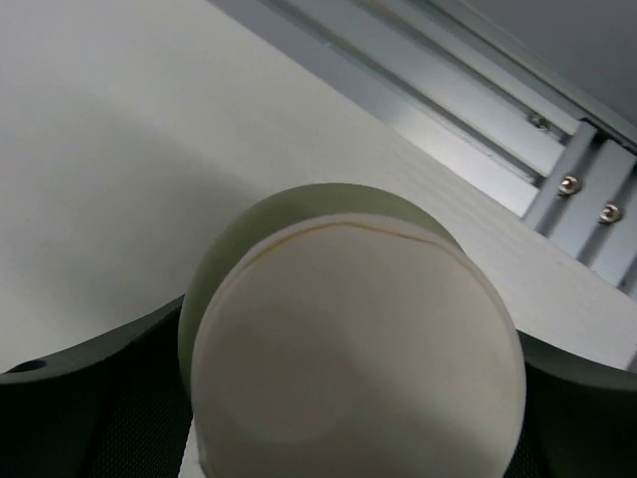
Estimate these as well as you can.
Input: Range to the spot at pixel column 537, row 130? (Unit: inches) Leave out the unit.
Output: 9.2
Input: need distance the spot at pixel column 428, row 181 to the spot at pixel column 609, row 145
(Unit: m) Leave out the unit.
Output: 0.118
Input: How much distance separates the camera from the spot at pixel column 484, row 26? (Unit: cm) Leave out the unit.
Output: 24.2
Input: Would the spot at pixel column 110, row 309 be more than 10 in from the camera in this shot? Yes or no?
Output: No
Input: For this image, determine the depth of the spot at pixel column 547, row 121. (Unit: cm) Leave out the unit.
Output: 23.6
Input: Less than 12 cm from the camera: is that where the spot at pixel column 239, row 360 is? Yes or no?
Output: Yes
